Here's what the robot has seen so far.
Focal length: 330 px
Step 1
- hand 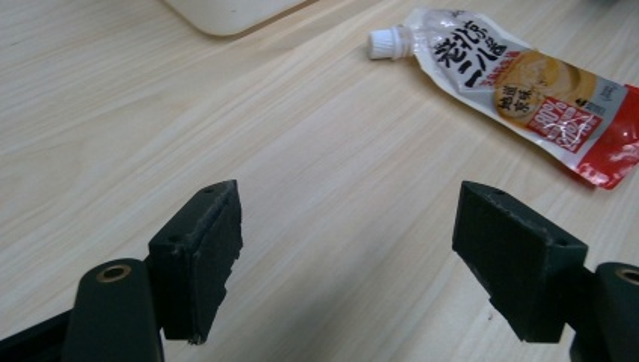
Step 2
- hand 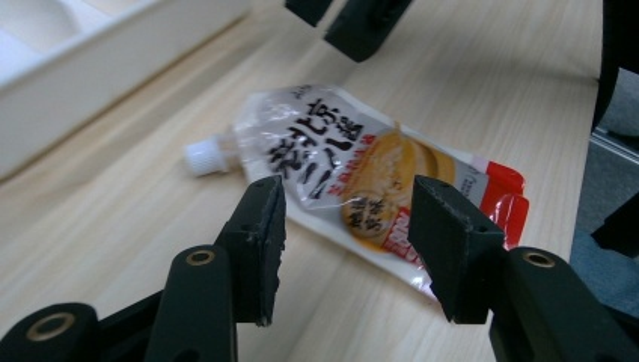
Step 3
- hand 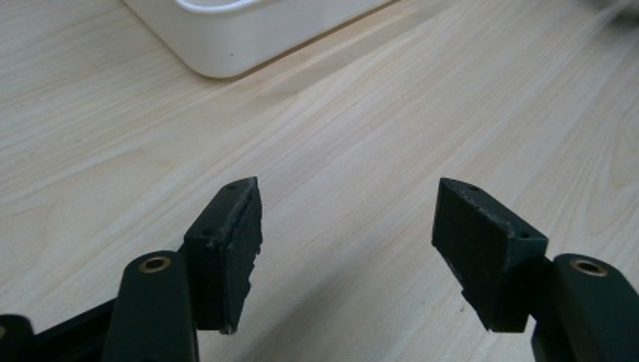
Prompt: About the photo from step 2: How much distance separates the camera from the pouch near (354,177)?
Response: 17.3 cm

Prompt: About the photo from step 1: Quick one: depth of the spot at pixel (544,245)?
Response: 6.6 cm

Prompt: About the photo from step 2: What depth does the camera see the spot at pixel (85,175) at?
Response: 17.0 cm

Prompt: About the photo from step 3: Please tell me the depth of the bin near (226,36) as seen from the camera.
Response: 16.1 cm

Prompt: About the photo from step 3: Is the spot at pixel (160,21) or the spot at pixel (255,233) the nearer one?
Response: the spot at pixel (255,233)

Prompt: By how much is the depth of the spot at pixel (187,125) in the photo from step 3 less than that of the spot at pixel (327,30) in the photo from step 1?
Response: 5.6 cm

